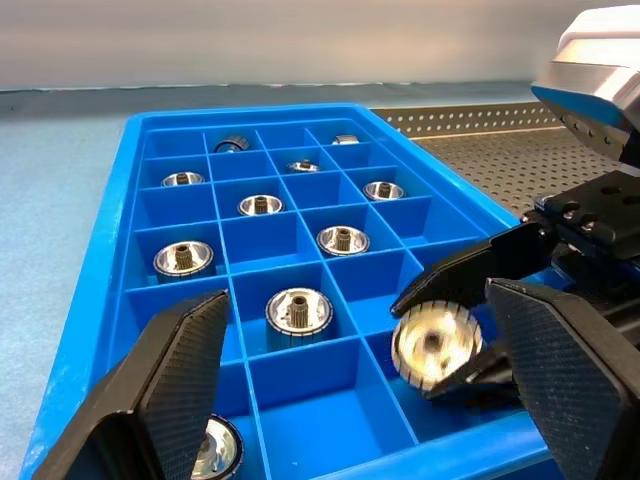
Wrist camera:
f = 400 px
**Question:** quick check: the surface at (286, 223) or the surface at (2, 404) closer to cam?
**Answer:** The surface at (2, 404)

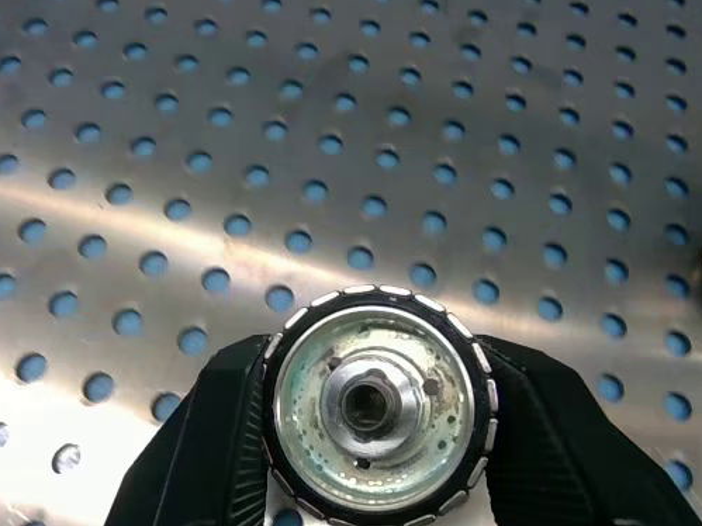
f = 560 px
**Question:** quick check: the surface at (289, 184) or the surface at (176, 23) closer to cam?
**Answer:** The surface at (289, 184)

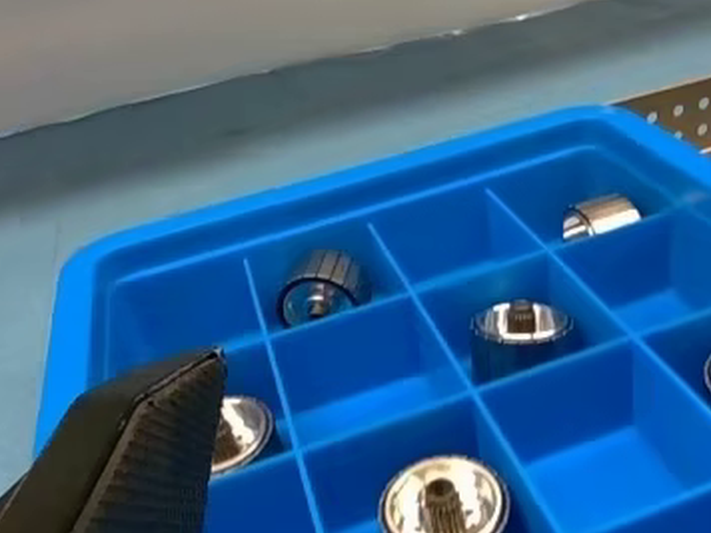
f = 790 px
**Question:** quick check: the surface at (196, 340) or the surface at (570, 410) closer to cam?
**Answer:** The surface at (570, 410)

